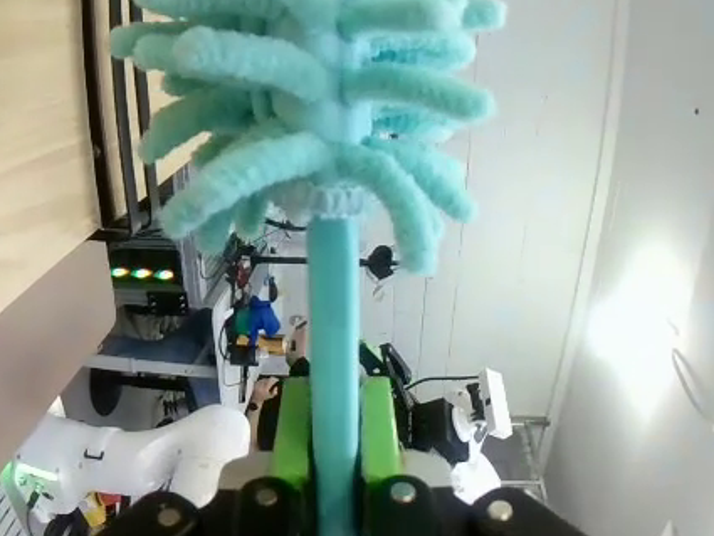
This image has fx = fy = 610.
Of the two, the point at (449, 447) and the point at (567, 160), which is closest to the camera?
The point at (449, 447), by the look of it.
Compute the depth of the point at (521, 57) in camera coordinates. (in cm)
It's about 310 centimeters away.
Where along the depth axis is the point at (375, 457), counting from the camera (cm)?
Approximately 12 centimeters.
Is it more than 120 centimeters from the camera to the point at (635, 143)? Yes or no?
Yes
